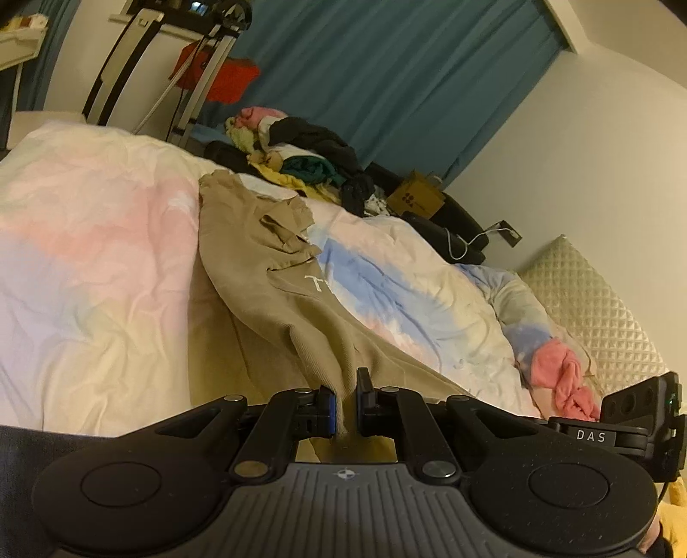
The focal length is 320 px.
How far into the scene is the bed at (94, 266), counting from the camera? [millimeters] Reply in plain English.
Around 323 mm.

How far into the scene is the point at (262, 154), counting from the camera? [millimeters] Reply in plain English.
Around 1305 mm.

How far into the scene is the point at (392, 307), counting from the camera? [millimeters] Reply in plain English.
Around 732 mm.

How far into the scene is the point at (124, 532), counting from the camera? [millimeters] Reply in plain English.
Around 35 mm.

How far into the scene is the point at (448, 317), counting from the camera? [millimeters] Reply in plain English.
Around 867 mm.

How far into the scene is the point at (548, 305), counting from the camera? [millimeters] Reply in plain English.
Around 1418 mm.

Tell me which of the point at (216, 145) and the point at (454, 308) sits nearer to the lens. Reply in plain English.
The point at (454, 308), I think.

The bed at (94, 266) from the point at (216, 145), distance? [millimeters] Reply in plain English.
Close to 1127 mm.

